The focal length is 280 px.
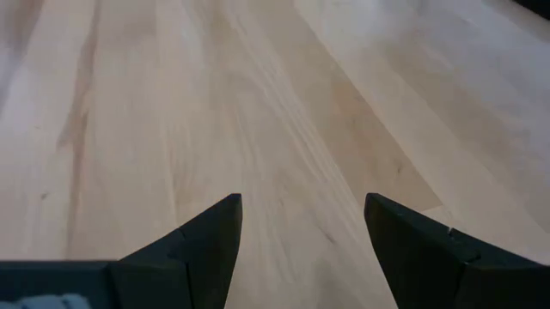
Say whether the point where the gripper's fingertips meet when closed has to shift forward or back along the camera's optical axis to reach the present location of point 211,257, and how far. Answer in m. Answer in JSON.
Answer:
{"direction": "back", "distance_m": 0.038}

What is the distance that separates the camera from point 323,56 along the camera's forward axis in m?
0.238

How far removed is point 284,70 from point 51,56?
175mm

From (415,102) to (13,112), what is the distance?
0.271 m

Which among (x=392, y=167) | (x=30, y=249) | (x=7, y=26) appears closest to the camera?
(x=30, y=249)

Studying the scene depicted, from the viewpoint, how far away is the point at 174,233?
0.071 meters

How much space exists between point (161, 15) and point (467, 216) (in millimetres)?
287

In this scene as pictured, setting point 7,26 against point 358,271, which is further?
point 7,26

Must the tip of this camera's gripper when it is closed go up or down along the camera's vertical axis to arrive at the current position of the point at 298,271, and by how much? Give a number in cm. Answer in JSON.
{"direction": "down", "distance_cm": 3.4}

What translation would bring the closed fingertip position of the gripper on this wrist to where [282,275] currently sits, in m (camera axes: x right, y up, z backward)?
(-0.008, -0.035, -0.015)

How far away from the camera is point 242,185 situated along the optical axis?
0.152m

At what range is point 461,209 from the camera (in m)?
0.155

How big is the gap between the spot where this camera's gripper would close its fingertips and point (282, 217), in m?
0.036

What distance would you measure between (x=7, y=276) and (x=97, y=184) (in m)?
0.125

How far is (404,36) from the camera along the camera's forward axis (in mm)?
274

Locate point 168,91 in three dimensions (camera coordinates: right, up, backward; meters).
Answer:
(-0.075, 0.045, -0.193)

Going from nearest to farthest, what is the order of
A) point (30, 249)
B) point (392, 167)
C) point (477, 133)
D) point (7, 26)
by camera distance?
point (30, 249) → point (392, 167) → point (477, 133) → point (7, 26)

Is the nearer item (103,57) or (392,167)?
(392,167)

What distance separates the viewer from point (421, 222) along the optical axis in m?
0.077

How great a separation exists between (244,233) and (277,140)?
0.209ft

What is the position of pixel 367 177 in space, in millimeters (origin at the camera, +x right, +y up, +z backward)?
(53, -13, -163)

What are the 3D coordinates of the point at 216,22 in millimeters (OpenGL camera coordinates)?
(-56, 124, -257)

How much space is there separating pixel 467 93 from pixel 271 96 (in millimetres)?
162

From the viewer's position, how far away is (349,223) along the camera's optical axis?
0.143m

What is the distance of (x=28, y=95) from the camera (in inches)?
7.03

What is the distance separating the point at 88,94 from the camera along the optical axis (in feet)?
0.604
